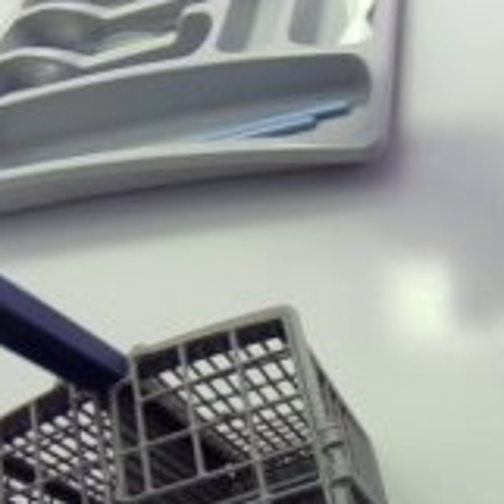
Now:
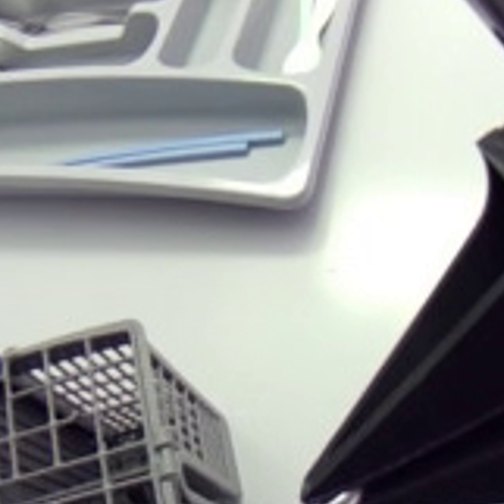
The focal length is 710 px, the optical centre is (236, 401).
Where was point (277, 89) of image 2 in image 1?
[337, 59]
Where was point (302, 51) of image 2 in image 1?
[354, 30]
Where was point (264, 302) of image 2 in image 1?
[352, 255]
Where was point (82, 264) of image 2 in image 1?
[159, 249]
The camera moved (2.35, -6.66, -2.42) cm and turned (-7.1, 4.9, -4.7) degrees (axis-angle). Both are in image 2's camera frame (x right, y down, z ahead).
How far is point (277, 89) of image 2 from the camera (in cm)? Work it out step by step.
In image 1: (337, 59)
Lens distortion: too large to triangulate
Estimated depth ~ 40.3 cm
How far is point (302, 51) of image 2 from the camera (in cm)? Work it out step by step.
In image 1: (354, 30)
Lens distortion: too large to triangulate
Estimated depth ~ 43.8 cm
